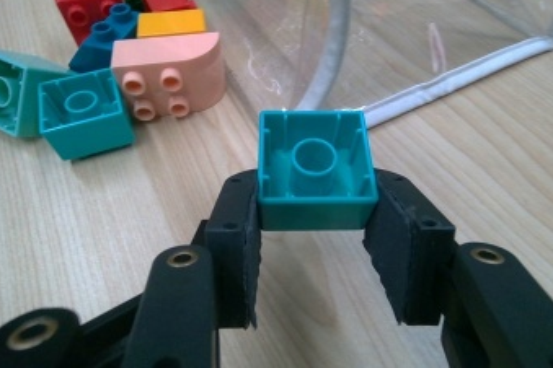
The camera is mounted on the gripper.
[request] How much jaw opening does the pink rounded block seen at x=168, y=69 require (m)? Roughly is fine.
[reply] 0.05
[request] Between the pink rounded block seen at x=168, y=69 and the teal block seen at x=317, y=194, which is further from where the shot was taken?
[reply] pink rounded block
